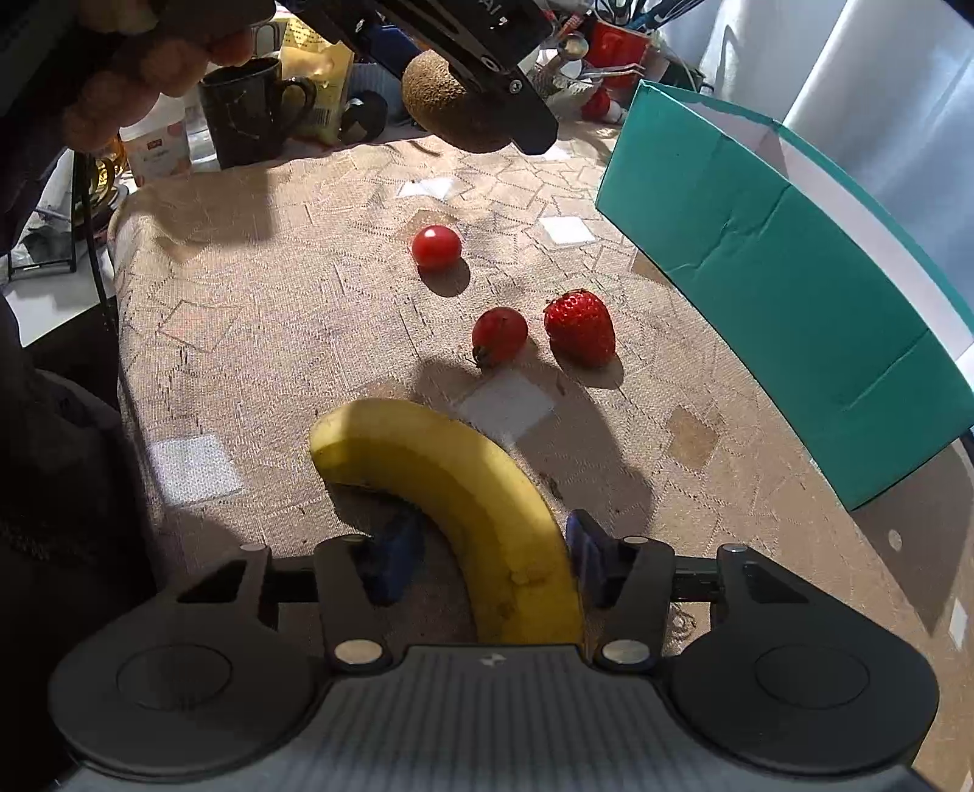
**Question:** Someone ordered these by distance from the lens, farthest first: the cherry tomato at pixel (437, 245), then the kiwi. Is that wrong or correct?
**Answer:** correct

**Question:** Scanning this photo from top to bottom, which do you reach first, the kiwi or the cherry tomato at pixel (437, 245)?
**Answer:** the kiwi

